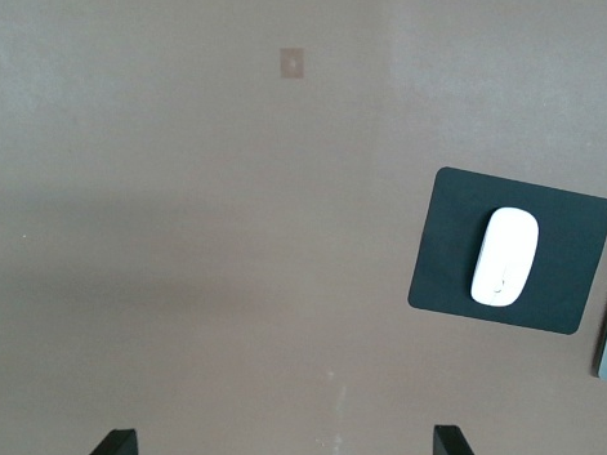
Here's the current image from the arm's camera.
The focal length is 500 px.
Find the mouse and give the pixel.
(505, 258)
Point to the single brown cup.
Single brown cup not found.
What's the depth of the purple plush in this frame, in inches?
No purple plush visible.
